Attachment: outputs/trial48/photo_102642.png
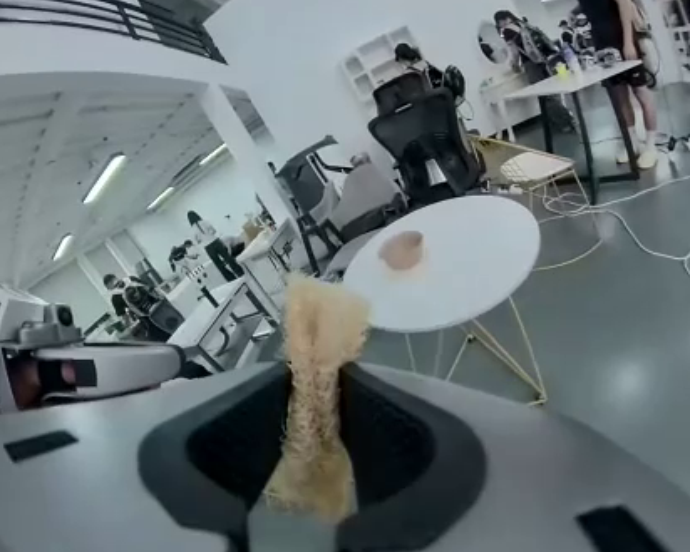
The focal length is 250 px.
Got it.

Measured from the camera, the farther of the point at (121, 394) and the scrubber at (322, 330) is the point at (121, 394).
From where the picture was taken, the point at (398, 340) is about 137.1 cm away.
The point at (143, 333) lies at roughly 259.8 cm from the camera.
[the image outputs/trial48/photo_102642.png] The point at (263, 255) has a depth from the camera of 248.3 cm.
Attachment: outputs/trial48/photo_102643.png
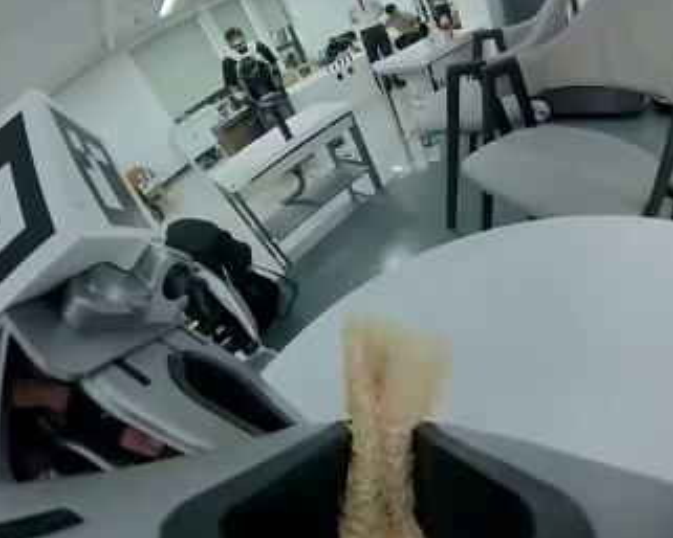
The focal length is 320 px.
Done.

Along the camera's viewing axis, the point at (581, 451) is 11.9 cm out.
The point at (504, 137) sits 73.9 cm from the camera.
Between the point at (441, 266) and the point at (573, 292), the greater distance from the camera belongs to the point at (441, 266).
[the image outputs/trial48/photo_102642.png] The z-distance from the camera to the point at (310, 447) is 10.6 cm.
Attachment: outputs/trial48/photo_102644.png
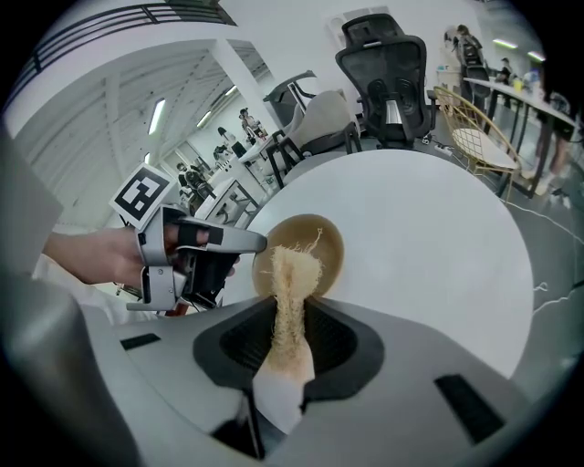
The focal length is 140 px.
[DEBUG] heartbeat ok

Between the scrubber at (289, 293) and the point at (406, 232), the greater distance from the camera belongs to the point at (406, 232).
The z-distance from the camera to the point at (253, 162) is 206.7 cm.
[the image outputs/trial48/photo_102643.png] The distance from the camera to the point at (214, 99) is 507.2 cm.
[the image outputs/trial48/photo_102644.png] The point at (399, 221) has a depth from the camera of 16.6 cm.
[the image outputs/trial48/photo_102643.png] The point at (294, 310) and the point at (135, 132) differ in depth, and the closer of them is the point at (294, 310).
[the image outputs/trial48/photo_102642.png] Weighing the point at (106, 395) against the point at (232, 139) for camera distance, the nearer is the point at (106, 395).
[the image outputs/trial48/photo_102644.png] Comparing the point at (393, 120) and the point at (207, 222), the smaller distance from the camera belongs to the point at (207, 222).
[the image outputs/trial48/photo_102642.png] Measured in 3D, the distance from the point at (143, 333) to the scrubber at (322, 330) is 359.6 cm.
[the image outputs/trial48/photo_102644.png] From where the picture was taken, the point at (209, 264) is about 16.7 cm away.
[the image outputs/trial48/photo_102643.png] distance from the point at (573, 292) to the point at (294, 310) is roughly 128.0 cm
